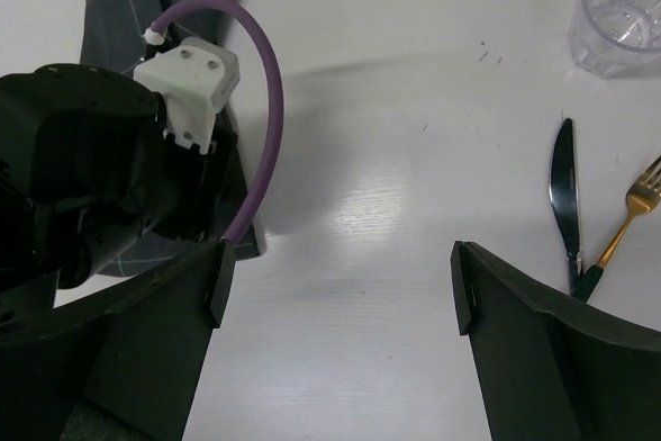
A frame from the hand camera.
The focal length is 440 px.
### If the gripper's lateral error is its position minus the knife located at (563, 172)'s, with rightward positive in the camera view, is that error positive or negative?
Negative

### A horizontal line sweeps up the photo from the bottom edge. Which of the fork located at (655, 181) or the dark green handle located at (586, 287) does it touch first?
The dark green handle

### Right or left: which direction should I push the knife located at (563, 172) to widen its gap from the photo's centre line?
Right

